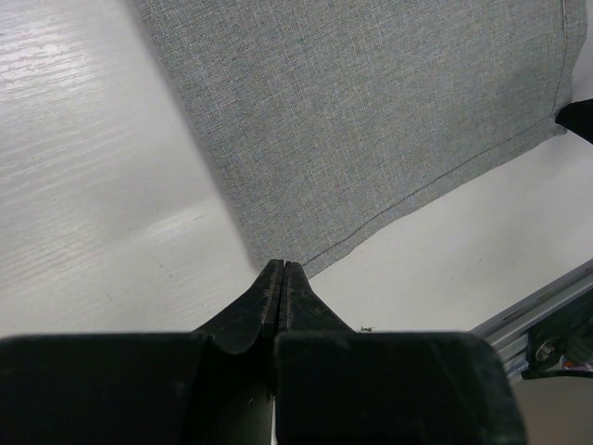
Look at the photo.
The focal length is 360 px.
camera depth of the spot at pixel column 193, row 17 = 6.1 inches.
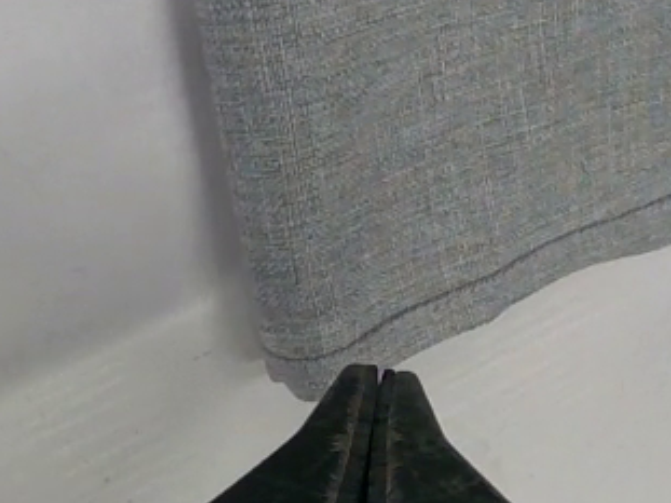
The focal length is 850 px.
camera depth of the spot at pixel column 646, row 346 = 9.4 inches.
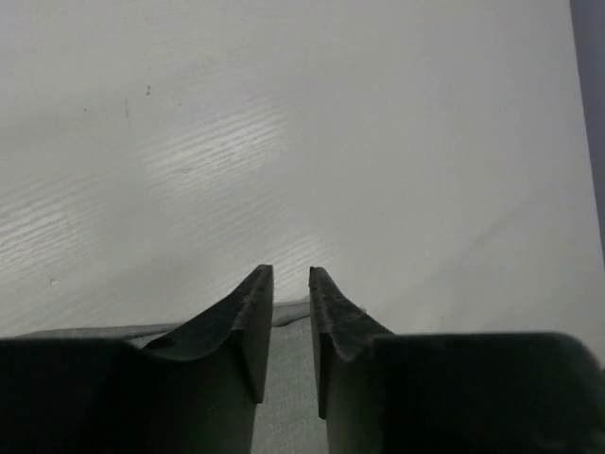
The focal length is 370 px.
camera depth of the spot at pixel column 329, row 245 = 11.1 inches.
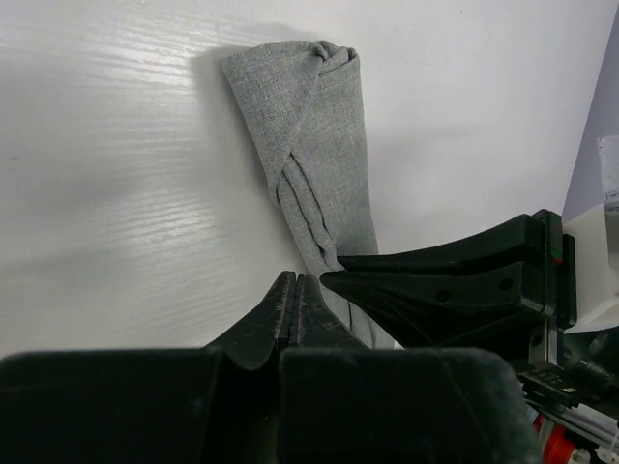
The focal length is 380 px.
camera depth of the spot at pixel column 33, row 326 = 6.6 inches.
